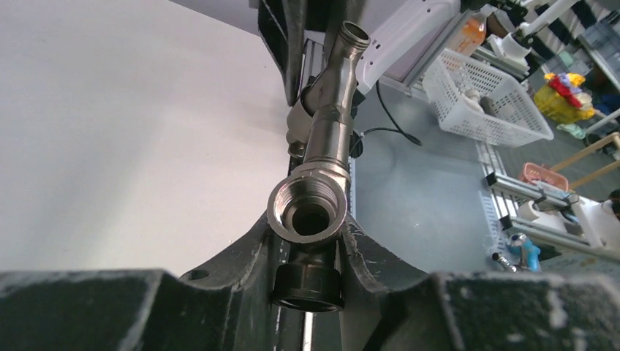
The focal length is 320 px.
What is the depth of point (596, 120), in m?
3.437
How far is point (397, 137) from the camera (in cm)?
73.6
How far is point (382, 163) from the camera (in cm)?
66.8
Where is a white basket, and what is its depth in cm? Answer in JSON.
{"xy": [470, 72], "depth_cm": 96.0}
